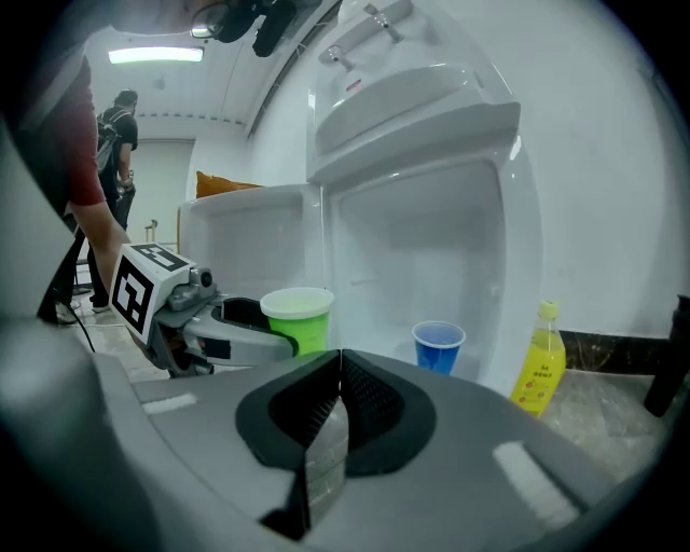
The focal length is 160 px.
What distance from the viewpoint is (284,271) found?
322 millimetres

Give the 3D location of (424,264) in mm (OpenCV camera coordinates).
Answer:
(179, -16, 329)

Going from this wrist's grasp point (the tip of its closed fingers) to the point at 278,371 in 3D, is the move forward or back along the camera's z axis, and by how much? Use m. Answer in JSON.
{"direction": "back", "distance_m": 0.031}

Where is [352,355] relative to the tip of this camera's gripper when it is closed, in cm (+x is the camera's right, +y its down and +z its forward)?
(1.4, 0.0, -1.0)

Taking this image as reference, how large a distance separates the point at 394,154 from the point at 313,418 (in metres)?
0.278

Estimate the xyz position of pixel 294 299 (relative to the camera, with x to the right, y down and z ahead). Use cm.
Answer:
(-4.7, 2.8, 16.4)

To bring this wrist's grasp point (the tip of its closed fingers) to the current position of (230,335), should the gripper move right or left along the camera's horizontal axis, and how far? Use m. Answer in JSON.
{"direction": "left", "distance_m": 0.082}

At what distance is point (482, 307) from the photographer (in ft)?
0.807

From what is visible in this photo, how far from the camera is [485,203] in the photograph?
216mm

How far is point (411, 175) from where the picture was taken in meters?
0.189

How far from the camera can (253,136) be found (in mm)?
2281

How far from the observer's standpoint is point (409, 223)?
343mm

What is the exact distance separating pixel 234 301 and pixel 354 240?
229 millimetres

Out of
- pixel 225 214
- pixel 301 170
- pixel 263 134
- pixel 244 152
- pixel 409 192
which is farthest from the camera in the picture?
pixel 244 152

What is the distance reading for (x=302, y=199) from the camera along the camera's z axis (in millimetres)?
289

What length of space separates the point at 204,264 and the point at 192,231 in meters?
0.077

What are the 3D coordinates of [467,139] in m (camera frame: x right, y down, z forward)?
(0.138, -0.145, 0.122)

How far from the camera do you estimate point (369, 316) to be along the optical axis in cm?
34.7

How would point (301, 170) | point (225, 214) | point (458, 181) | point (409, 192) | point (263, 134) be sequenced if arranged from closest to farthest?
point (458, 181) < point (409, 192) < point (225, 214) < point (301, 170) < point (263, 134)

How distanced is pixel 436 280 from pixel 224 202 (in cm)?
46.4

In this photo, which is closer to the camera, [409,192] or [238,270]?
[409,192]

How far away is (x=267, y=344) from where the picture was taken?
12.1 cm

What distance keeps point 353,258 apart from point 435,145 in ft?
0.736

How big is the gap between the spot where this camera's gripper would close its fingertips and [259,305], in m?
0.123

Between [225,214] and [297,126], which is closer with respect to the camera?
[225,214]

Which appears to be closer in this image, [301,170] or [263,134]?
[301,170]

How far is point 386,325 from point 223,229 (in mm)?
432
